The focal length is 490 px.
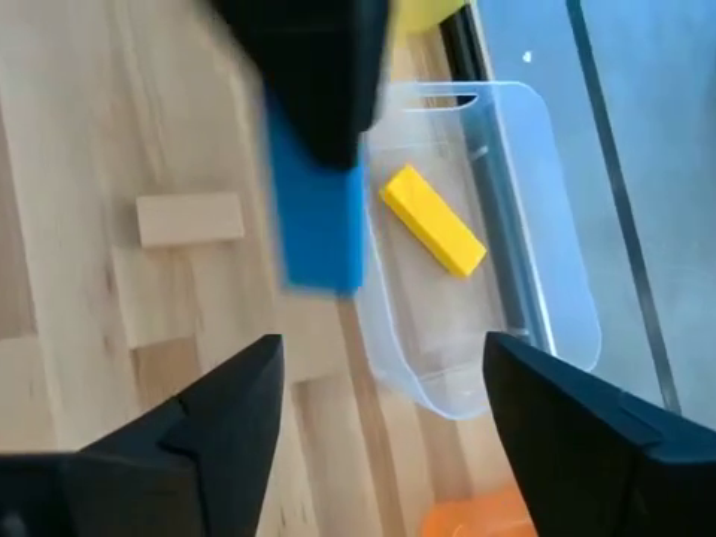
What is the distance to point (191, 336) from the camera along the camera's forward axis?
0.968ft

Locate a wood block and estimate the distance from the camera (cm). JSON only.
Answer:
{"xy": [188, 220], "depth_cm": 29.1}

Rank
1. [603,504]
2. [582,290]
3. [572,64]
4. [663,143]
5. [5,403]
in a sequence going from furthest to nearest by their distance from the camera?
[663,143]
[572,64]
[582,290]
[5,403]
[603,504]

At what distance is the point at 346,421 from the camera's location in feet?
1.083

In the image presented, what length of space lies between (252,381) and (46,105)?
0.933 ft

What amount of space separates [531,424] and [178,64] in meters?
0.319

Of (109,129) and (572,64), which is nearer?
(109,129)

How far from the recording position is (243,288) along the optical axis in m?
0.313

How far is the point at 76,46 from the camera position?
290 mm

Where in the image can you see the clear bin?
[498, 237]

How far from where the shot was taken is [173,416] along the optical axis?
67 millimetres

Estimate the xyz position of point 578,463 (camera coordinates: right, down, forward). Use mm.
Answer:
(32, 29, 72)

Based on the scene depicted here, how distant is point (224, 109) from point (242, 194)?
6.0cm

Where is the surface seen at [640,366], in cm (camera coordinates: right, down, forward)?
(96.8, 33.6, 168.0)

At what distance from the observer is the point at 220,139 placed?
1.050ft

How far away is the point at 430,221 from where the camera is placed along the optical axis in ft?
1.159

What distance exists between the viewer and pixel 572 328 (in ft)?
1.234

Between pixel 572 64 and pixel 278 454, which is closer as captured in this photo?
pixel 278 454

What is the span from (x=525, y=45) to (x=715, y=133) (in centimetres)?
101.8
